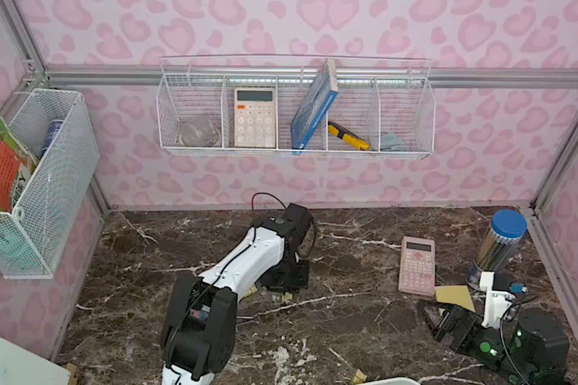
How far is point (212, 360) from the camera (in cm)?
63.0
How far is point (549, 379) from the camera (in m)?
0.626
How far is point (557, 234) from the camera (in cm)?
120.5
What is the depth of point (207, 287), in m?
0.656
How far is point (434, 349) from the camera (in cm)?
96.6
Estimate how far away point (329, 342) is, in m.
0.977
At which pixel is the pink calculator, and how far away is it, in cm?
(416, 253), 111.2 cm
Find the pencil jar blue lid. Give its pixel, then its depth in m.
(504, 223), 0.923 m
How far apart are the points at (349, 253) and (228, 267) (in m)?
0.507
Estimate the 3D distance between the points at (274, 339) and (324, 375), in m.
0.133
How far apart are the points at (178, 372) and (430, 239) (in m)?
0.747
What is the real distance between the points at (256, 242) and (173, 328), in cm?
19.4
